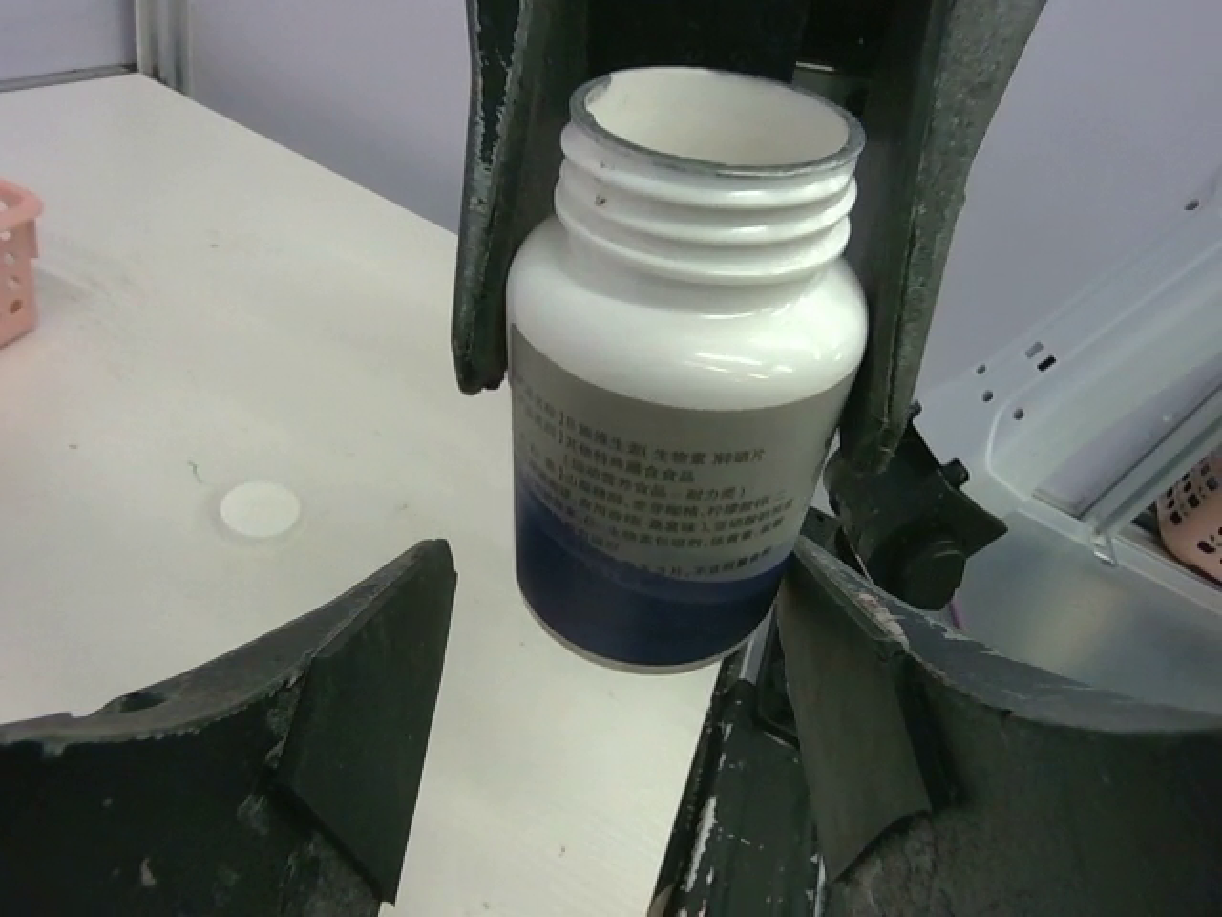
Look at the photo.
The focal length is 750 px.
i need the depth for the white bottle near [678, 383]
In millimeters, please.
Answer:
Its depth is about 84 mm.
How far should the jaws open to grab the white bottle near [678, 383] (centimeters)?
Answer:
I'd say 4.5 cm.
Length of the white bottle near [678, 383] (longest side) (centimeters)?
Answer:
Roughly 8.8 cm.
